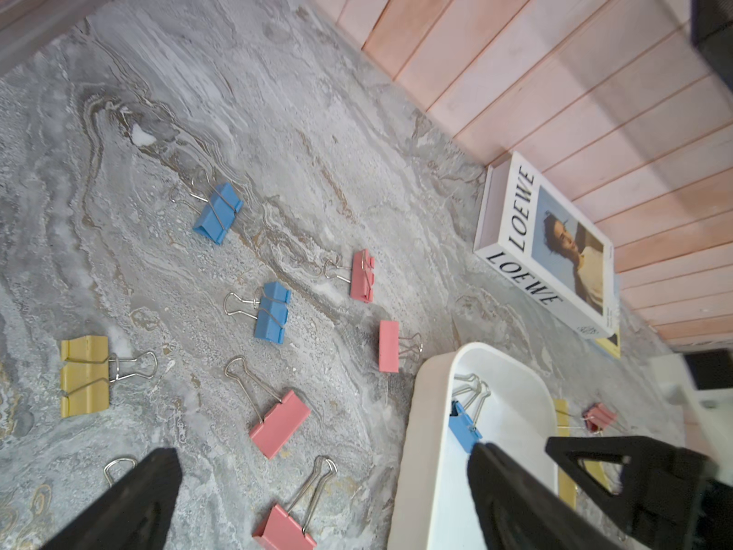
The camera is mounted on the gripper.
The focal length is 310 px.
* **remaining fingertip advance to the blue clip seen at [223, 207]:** 0.224 meters
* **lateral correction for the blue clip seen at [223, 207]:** 0.094 meters to the left
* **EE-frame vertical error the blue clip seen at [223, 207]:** 0.016 meters up
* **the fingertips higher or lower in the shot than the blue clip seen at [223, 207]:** lower
